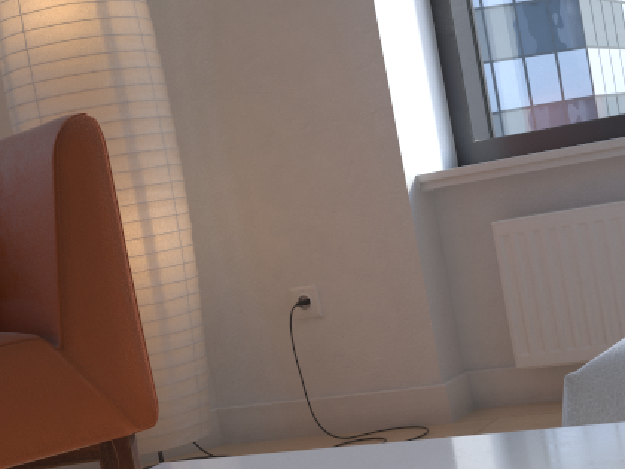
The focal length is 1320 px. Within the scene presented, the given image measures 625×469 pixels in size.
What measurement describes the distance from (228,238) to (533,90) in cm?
88

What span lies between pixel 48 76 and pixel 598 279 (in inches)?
50.8

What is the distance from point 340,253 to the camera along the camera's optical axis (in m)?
3.24

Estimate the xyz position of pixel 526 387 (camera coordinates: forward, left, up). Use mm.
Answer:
(3196, -524, -376)

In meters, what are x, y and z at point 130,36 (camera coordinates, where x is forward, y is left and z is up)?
(2.93, 0.39, 0.42)

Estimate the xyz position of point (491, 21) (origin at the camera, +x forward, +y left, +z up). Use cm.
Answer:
(348, -47, 56)

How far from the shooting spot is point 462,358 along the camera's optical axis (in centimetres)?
328

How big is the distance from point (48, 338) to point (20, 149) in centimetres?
35

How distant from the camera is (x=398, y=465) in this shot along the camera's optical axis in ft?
2.21

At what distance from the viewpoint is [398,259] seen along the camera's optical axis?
10.4ft

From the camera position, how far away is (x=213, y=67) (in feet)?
11.0

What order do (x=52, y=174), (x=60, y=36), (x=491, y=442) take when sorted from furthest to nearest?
(x=60, y=36) → (x=52, y=174) → (x=491, y=442)

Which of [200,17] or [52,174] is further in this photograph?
[200,17]

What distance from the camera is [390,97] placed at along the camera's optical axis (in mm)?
3136

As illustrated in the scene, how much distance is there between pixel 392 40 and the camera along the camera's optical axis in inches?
125

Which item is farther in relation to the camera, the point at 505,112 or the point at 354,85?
the point at 505,112

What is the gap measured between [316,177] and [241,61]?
0.34m

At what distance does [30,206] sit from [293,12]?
1.18 meters

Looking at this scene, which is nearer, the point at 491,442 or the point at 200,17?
the point at 491,442

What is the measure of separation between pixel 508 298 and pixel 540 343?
0.43 ft

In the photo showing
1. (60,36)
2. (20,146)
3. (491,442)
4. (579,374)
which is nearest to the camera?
(491,442)

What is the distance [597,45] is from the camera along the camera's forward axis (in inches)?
132

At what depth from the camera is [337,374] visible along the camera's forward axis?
329cm
